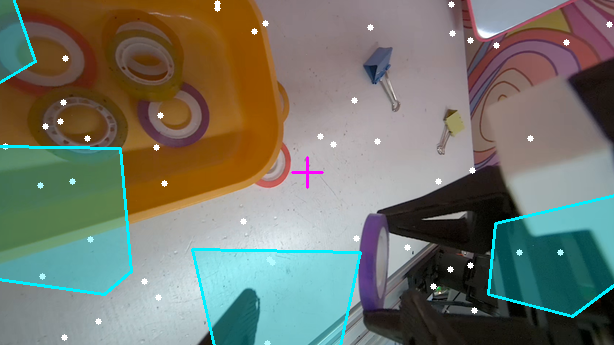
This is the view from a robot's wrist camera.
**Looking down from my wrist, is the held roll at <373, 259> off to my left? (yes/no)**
no

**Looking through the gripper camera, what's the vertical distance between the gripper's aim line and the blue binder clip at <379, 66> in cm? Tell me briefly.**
4.8 cm up in the wrist view.

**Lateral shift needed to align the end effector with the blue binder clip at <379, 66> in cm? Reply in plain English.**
7.7 cm right to line up with the blue binder clip at <379, 66>.

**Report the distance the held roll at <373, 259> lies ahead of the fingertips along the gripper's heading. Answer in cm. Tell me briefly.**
Looks like 4.4 cm.

